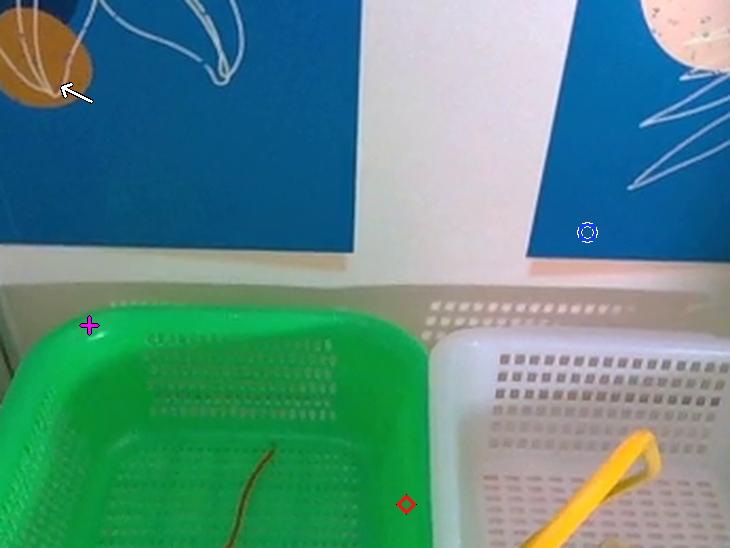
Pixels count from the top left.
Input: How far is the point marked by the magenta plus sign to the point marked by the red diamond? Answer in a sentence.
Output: Between the point marked by the magenta plus sign and the point marked by the red diamond, the distance is 0.246 m.
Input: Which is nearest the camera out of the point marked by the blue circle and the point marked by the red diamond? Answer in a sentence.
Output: Looking at the point marked by the blue circle and the point marked by the red diamond, the camera sits closer to the point marked by the red diamond.
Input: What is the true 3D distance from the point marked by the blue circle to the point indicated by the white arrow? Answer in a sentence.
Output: The distance separating the point marked by the blue circle and the point indicated by the white arrow is roughly 0.353 m.
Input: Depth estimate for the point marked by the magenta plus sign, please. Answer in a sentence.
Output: The point marked by the magenta plus sign has a depth from the camera of 0.566 m.
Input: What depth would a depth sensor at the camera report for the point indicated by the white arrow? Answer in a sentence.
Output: The camera's distance to the point indicated by the white arrow comes out to 0.517 m.
